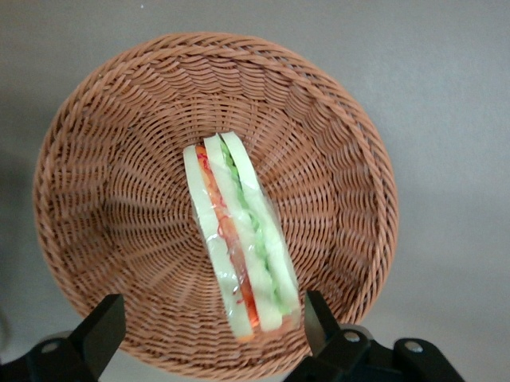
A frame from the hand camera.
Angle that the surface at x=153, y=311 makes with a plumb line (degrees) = 33
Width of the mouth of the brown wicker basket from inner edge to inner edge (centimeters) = 27.1
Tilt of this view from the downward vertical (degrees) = 14
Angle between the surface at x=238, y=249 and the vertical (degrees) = 50
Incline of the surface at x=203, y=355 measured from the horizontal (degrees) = 59
